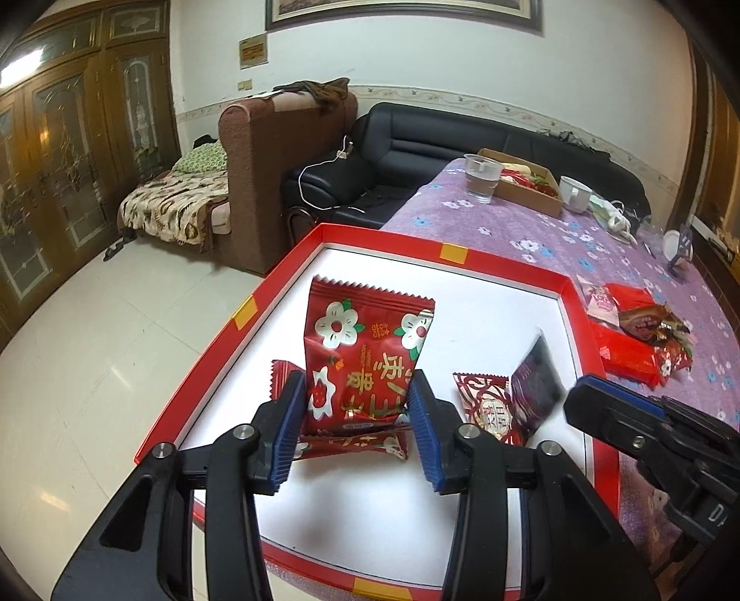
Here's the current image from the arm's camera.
- Depth reading at the spot at x=231, y=314?
Options: 128.9 cm | 197.1 cm
- 128.9 cm
- Judging by depth only, is the spot at x=151, y=180 nearer to the viewer than the spot at x=500, y=85?
Options: No | Yes
- No
- In this image, which is closer: the spot at x=415, y=113 or the spot at x=374, y=465?
Options: the spot at x=415, y=113 | the spot at x=374, y=465
- the spot at x=374, y=465
- Next: the spot at x=285, y=295 or the spot at x=410, y=508, which is closer to the camera?
Options: the spot at x=410, y=508 | the spot at x=285, y=295
- the spot at x=410, y=508
